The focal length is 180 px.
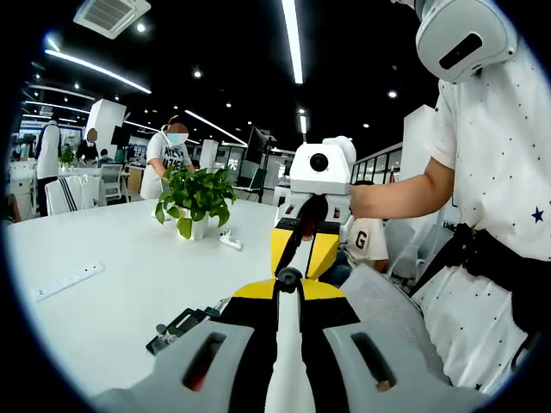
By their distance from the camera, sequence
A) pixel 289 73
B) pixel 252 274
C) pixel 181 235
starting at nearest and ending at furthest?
pixel 252 274 → pixel 181 235 → pixel 289 73

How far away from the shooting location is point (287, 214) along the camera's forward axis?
0.198 m

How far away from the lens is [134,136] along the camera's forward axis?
4434 millimetres

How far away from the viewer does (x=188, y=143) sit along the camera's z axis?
5450 millimetres

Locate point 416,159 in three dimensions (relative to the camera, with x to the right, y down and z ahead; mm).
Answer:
(1868, -592, 2020)

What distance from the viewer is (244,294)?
8.6 centimetres

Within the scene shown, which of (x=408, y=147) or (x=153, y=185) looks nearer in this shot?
(x=153, y=185)

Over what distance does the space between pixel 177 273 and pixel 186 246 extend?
191mm

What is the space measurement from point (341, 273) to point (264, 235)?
1.916 ft

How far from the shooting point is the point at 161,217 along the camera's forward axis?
1.904 ft

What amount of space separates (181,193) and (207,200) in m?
0.109

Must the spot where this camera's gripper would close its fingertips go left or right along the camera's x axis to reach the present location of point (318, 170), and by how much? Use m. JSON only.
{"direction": "right", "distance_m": 0.038}

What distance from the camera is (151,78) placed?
2.522 meters

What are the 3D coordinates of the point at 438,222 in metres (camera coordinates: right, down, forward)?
(1.566, 0.212, 1.334)

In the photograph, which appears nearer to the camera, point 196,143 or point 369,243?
point 369,243

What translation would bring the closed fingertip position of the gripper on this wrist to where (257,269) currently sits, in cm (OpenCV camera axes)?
(-9.0, 16.9, 45.5)

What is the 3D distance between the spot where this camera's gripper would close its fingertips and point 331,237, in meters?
0.060

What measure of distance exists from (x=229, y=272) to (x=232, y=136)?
574.4cm

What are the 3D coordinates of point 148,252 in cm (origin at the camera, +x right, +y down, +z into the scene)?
(-45.5, 17.2, 46.7)

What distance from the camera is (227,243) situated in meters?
0.690

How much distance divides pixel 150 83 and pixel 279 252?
4.914m

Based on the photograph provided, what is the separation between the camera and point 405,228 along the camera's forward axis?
110.5cm

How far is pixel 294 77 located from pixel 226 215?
90.94 inches

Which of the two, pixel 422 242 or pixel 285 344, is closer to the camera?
pixel 285 344

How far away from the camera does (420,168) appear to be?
189.7cm

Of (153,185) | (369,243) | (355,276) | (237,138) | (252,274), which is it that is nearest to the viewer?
(355,276)

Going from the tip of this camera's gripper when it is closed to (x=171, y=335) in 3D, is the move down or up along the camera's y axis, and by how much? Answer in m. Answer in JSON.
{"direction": "down", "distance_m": 0.149}
